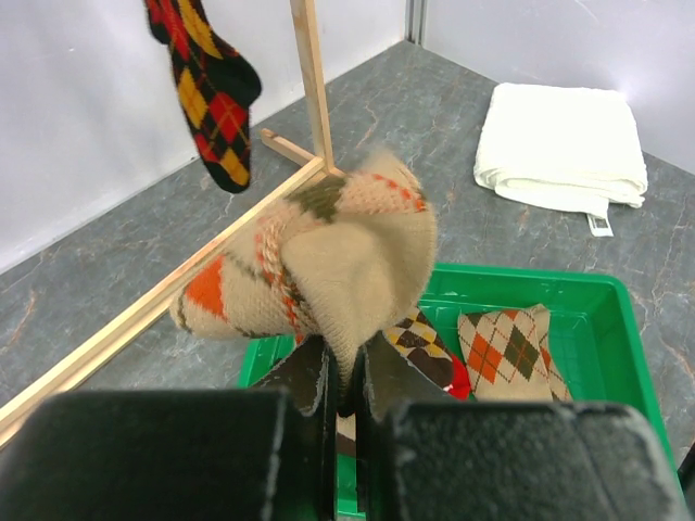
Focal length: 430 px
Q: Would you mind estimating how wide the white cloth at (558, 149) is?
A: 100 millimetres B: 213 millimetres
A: B
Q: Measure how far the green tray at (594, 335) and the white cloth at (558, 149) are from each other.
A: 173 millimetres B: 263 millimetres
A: B
